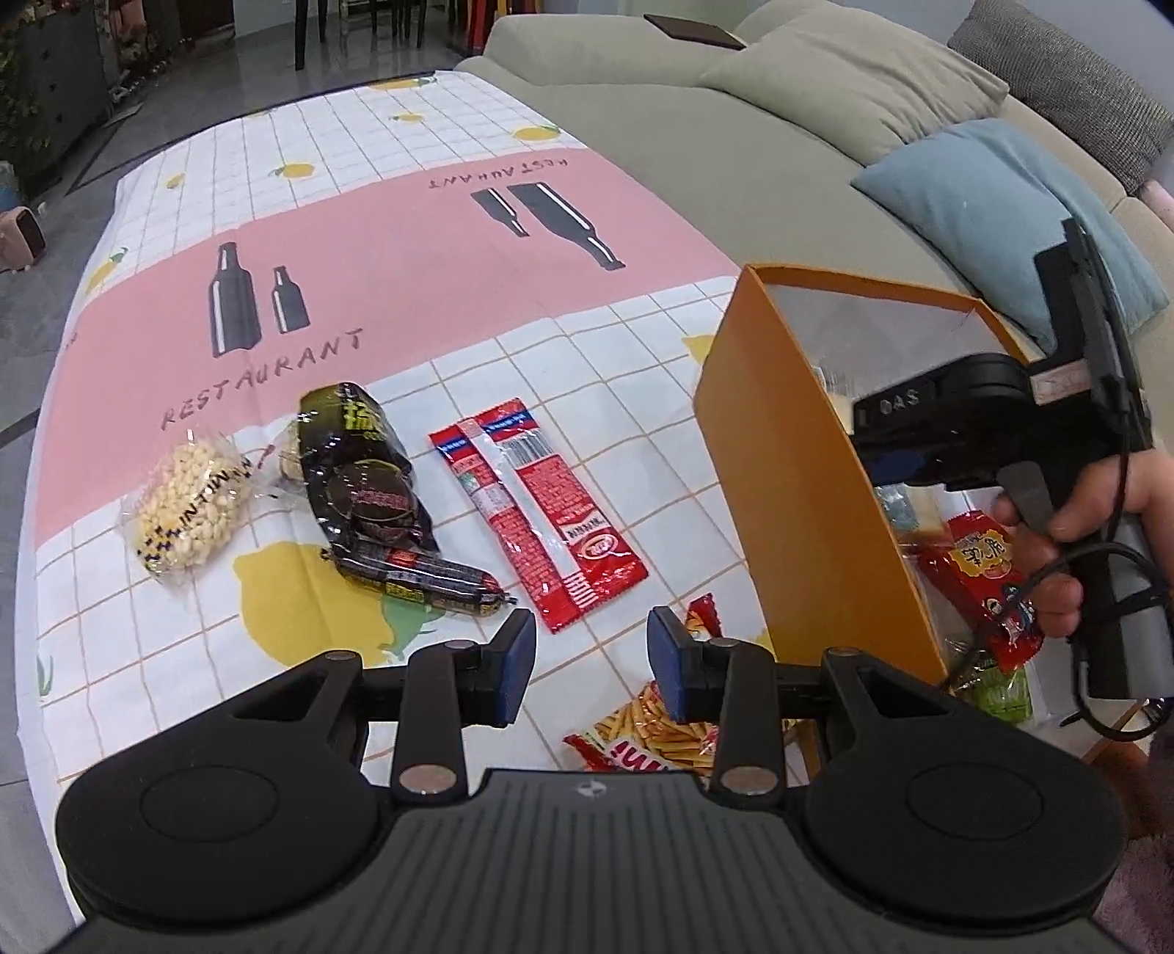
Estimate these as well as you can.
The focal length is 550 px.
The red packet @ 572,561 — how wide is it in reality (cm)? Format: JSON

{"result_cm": 5.5}

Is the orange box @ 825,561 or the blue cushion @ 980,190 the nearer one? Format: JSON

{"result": "orange box"}

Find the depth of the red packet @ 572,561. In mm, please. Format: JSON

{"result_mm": 276}

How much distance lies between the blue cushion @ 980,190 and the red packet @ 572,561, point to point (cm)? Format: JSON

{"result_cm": 67.4}

